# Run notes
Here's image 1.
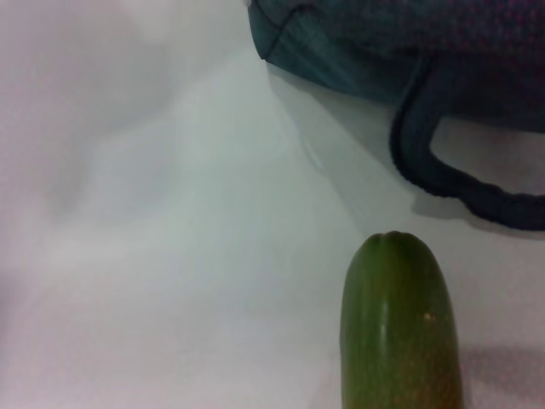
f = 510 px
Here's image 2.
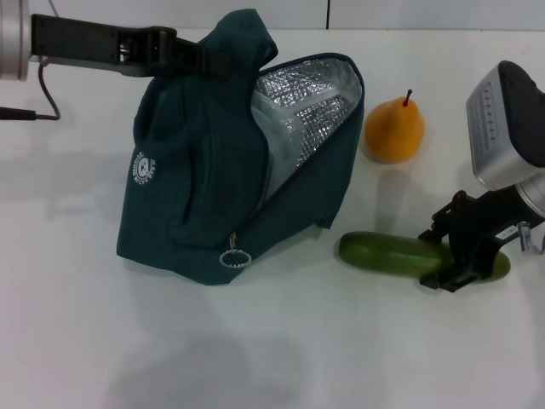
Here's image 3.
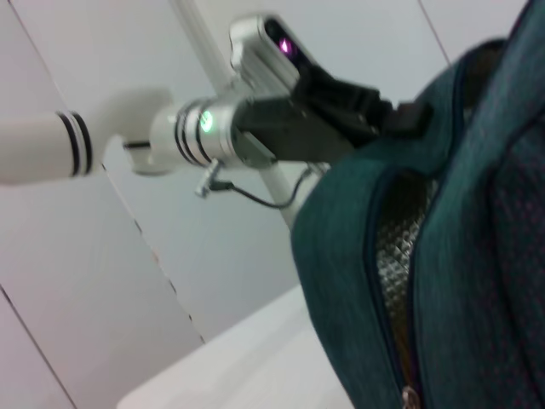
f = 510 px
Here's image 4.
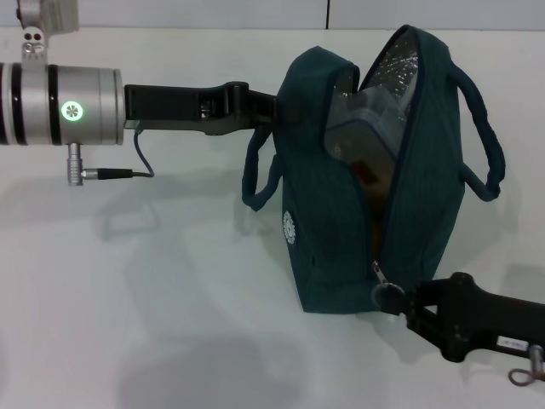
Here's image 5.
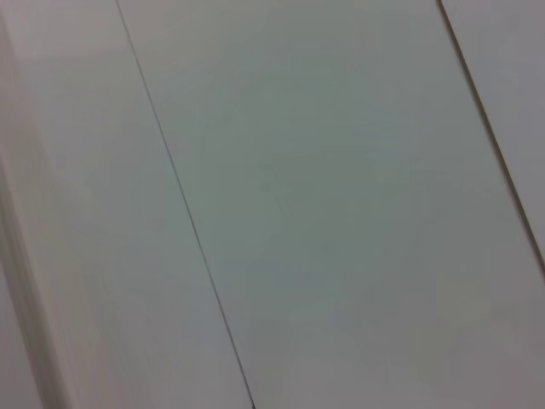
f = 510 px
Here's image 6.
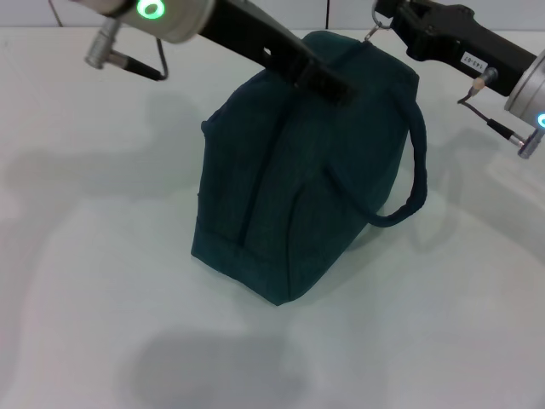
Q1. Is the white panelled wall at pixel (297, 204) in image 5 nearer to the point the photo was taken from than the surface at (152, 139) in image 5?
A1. yes

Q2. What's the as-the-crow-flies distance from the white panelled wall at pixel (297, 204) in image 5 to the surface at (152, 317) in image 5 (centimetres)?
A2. 33

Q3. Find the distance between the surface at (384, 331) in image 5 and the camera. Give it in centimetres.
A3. 42

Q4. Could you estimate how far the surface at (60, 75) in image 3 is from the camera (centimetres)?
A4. 127

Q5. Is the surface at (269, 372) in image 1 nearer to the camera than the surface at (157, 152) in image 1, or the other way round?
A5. surface at (269, 372) in image 1

